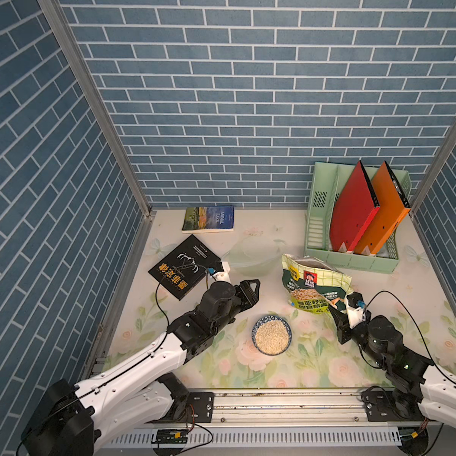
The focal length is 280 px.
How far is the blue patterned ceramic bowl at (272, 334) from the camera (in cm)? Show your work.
Real size ~ 11.7 cm
Edges: (252, 334), (291, 334)
Size in pixels = 291 - 252 = 39 px
Depth = focal length * real size / size in pixels = 280 * 11.7 / 39 = 84.0 cm
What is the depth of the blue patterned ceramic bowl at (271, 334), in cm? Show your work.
Real size ~ 11.8 cm
Edges: (271, 314), (271, 355)
Size in pixels = 355 - 314 = 41 px
Depth = focal length * real size / size in pixels = 280 * 11.8 / 41 = 80.6 cm
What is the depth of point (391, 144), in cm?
102.9
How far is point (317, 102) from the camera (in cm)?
90.6
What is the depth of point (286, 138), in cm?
100.6
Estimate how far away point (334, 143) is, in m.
1.025
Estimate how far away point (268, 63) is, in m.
0.814
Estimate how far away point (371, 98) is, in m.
0.903
